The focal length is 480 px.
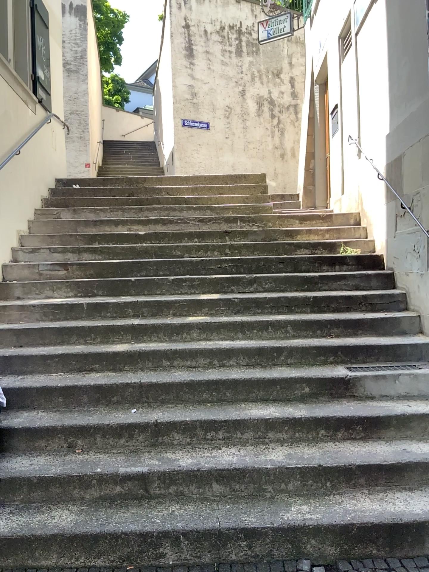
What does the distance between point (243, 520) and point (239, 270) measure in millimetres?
2561

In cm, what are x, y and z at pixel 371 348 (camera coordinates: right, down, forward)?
(117, 48, 358)

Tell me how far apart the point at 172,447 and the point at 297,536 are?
853 millimetres

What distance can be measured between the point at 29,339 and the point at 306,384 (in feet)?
7.01

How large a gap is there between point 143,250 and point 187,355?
176cm

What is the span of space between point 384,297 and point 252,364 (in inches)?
57.0

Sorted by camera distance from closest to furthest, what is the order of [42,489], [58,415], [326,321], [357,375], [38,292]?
[42,489] < [58,415] < [357,375] < [326,321] < [38,292]

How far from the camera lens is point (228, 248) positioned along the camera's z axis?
4949 mm

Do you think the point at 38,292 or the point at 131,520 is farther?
the point at 38,292

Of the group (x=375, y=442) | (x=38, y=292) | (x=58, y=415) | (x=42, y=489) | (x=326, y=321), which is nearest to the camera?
(x=42, y=489)

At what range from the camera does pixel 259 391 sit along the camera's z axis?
3.19 metres

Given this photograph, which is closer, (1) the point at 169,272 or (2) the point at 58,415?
(2) the point at 58,415

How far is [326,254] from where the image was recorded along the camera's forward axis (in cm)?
472

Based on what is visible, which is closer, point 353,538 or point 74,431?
point 353,538

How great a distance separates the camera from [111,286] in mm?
4348

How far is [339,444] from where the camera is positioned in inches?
109

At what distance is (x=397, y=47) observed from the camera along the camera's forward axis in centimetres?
397

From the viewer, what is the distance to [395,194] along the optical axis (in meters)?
4.28

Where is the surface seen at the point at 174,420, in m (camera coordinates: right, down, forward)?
(-0.25, 0.84, 2.96)

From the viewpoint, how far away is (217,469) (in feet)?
8.61

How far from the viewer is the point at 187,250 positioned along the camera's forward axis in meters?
4.93

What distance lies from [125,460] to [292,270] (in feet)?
8.13

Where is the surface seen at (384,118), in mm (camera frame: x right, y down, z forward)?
(1556, -1528, 4402)
